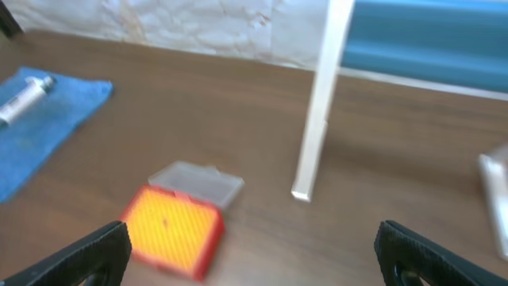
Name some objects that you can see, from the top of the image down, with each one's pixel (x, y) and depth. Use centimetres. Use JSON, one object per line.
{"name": "white post", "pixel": [340, 12], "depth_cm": 24.0}
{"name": "white tube", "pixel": [36, 89], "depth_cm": 58.4}
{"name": "blue cloth", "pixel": [25, 144], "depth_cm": 50.6}
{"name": "silver metal object", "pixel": [494, 165], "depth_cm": 40.6}
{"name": "clear plastic container", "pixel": [208, 184], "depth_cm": 43.0}
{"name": "red and yellow box", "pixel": [171, 230], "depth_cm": 32.9}

